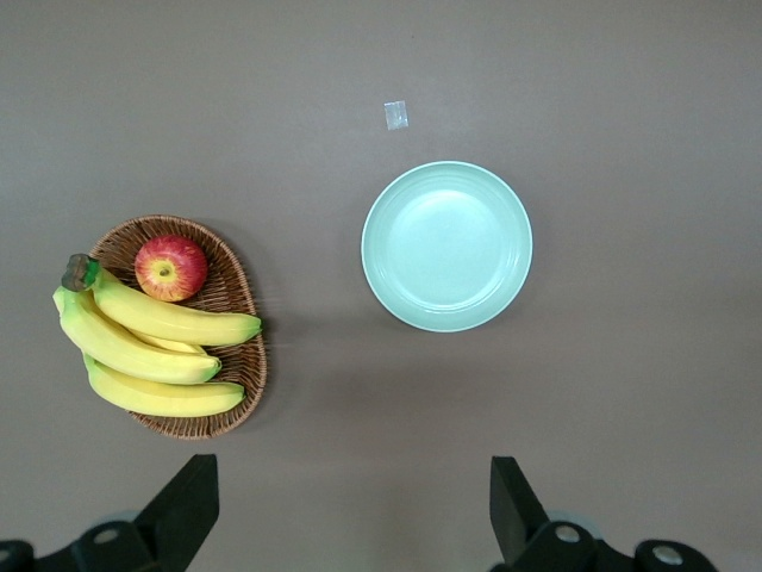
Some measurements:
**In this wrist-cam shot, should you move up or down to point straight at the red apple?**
Up.

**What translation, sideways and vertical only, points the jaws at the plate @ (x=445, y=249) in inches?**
Right by 3.3 in, up by 3.0 in.

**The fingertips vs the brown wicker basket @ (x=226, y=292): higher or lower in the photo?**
Lower.

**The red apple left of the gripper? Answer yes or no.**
Yes.

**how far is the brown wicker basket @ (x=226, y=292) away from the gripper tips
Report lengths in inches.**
17.5 in.

